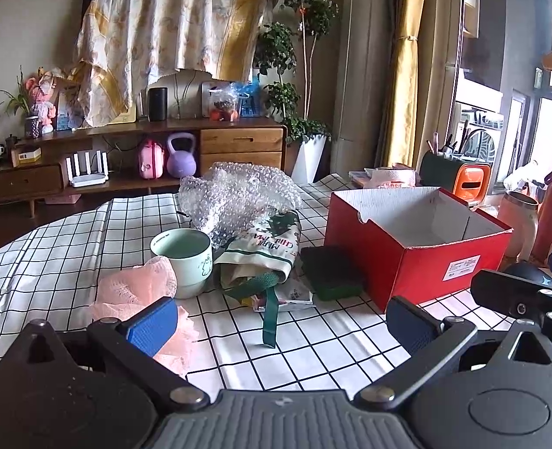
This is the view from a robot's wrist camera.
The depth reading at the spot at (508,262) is fifty-seven centimetres.
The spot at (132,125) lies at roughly one hundred seventy-three centimetres from the camera.
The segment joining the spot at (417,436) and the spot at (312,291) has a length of forty-three centimetres.
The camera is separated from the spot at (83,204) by one hundred seventy-nine centimetres.
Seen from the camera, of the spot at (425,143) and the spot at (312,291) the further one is the spot at (425,143).
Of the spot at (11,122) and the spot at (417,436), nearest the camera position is the spot at (417,436).
